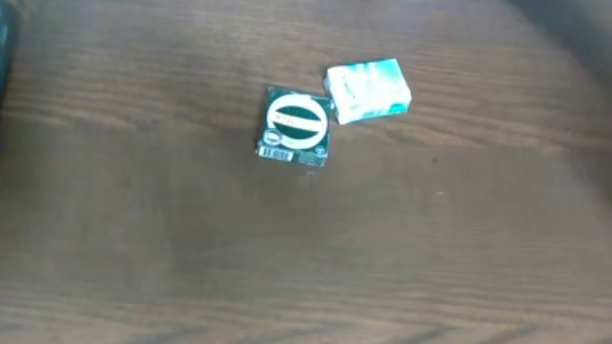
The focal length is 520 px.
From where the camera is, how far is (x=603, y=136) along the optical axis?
0.579 m

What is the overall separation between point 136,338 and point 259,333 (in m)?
0.100

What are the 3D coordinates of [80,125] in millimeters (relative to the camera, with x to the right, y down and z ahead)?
(-207, -42, 465)

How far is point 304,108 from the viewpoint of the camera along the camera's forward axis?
1.608ft

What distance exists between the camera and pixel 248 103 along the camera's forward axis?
1.670 feet

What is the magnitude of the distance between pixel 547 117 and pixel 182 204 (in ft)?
1.290

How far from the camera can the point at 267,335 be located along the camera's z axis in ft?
1.394

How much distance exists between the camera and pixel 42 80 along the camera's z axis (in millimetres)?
474

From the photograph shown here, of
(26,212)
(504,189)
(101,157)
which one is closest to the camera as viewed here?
(26,212)

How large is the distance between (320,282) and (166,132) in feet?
0.646

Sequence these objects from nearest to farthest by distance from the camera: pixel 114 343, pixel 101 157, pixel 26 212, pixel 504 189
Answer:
pixel 114 343, pixel 26 212, pixel 101 157, pixel 504 189

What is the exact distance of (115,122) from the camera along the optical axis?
473 mm

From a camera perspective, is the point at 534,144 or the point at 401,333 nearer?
the point at 401,333

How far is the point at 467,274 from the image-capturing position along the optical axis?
48.3 cm

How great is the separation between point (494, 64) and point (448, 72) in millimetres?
58

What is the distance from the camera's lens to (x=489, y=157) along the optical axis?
539 mm

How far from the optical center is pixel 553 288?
49.5cm

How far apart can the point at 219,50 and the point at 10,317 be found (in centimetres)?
31.1

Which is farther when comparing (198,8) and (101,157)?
(198,8)

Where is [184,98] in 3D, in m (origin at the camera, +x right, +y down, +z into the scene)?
(-0.117, -0.070, 0.497)

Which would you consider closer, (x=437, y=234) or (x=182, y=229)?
(x=182, y=229)

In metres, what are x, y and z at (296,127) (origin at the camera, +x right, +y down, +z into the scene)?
(-0.010, -0.040, 0.482)

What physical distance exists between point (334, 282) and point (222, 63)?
241mm
